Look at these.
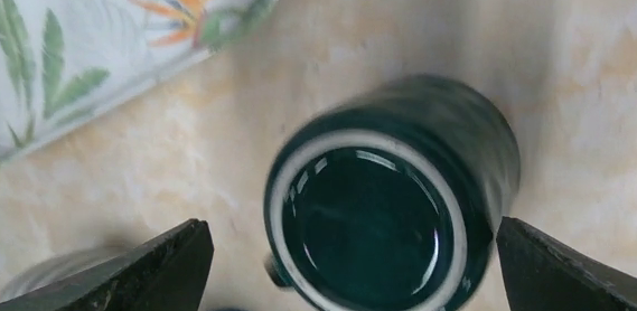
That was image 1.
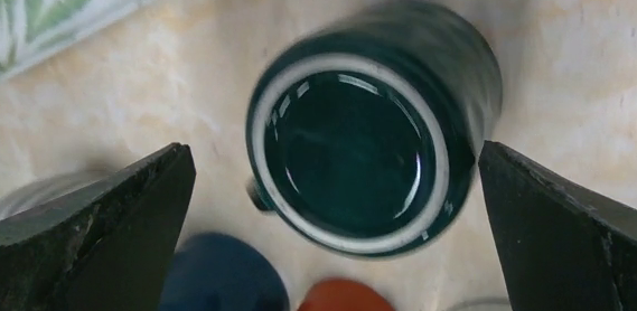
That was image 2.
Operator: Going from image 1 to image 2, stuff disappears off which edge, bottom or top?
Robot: Top
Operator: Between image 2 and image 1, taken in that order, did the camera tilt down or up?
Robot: Up
